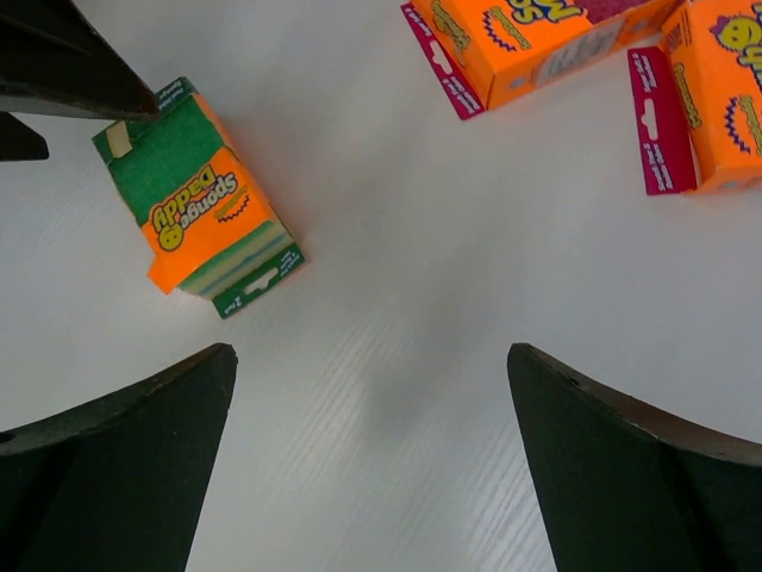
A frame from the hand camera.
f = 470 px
Q: Which direction, left or right, aligns the end effector with the orange pack at (712, 38)? Tell me briefly.
A: Right!
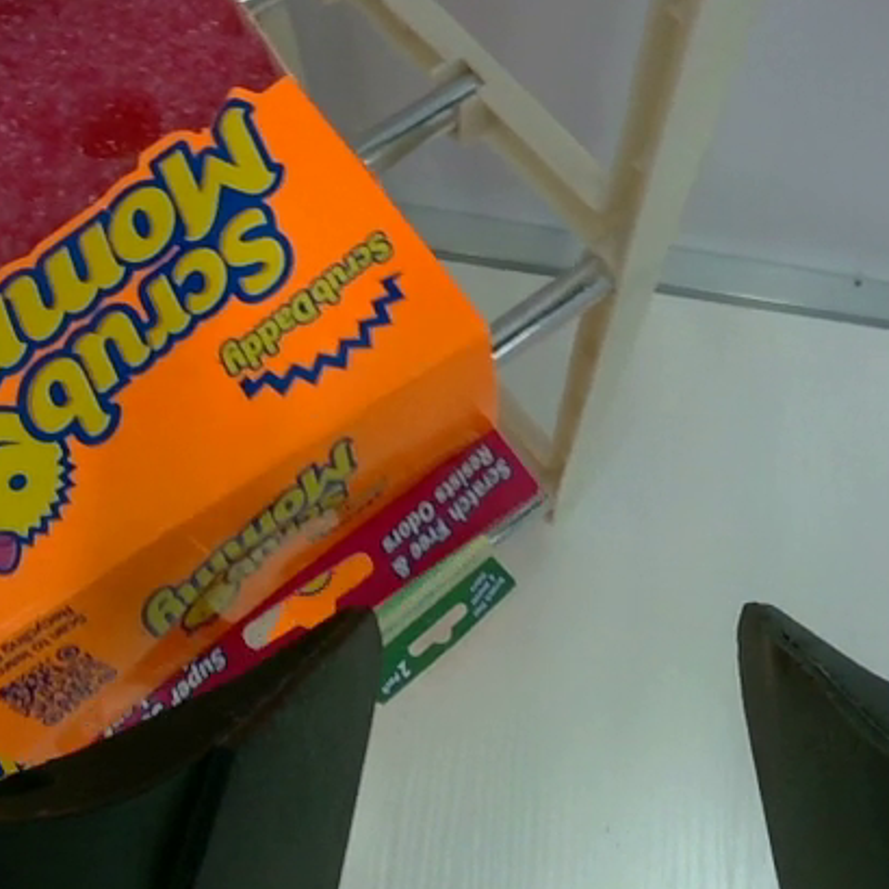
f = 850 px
Q: Which direction, left or right, aligns the end effector with the orange pack at (133, 430)? Tell me briefly.
A: Left!
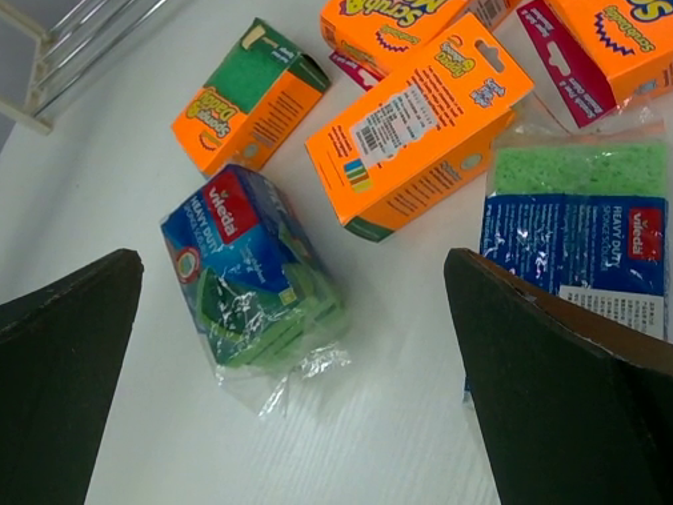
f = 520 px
Q: Which direction, left or right, aligns the end effector with the orange-and-green Sponge Daddy box at (415, 137)? Tell me briefly.
A: Right!
